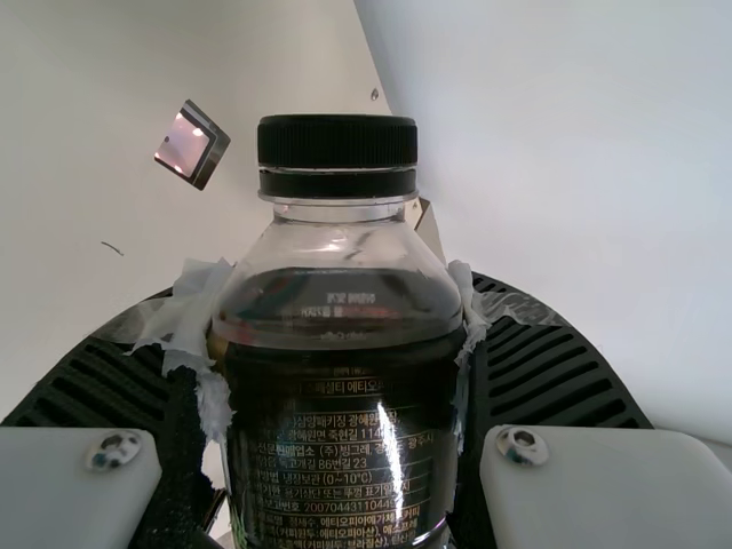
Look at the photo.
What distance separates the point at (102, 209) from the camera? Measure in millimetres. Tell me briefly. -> Around 305 millimeters.
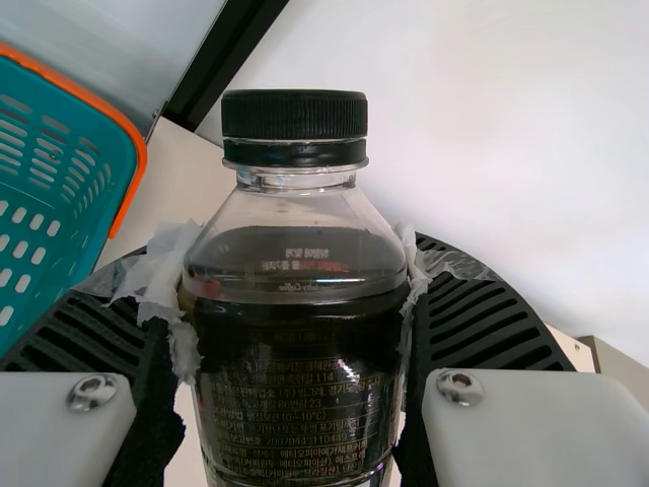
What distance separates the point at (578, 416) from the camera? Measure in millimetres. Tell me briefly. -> Around 62 millimeters.
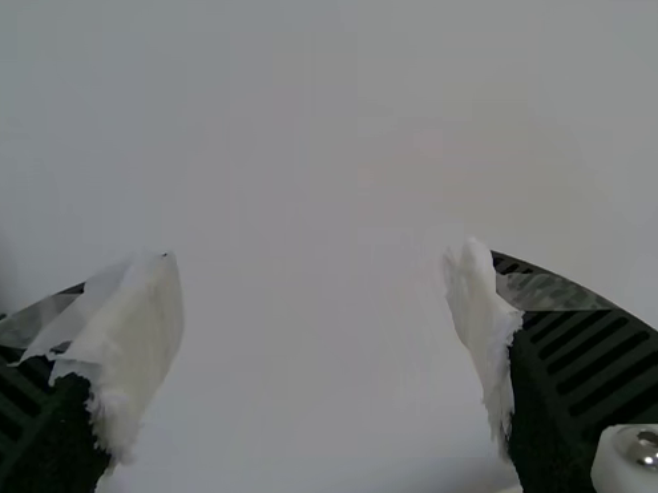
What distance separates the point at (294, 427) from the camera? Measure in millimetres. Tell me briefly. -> Around 550 millimeters.
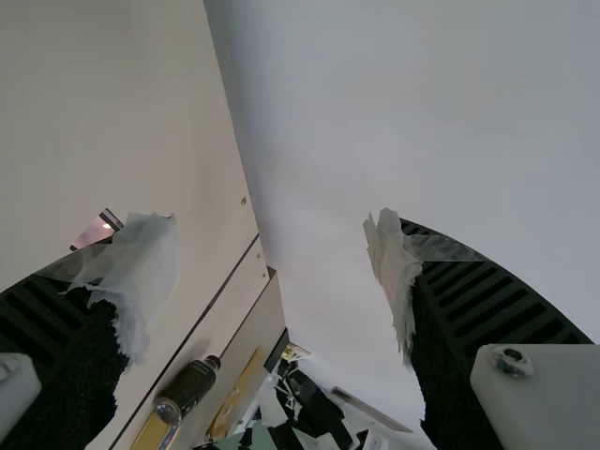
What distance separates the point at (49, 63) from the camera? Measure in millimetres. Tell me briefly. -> Around 257 millimeters.
